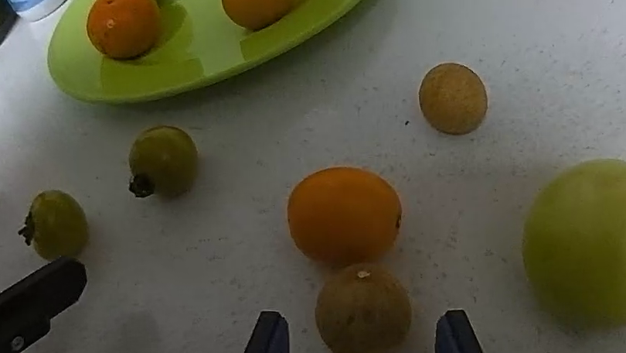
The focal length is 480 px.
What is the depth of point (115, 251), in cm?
17.5
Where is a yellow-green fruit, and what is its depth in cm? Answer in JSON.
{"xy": [601, 237], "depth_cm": 10.9}
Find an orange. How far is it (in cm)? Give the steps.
Position in the image: (344, 216)
Endpoints: (288, 226), (400, 204)
Size in the image = sqrt((400 - 288)^2 + (226 - 204)^2) = 114 px
Actual size: about 3.6 cm
Distance from the camera = focal length * actual size / size in the image = 480 * 3.6 / 114 = 15.2 cm
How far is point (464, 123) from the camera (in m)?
0.173
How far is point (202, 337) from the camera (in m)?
0.151
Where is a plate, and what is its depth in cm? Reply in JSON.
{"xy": [202, 48], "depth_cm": 23.1}
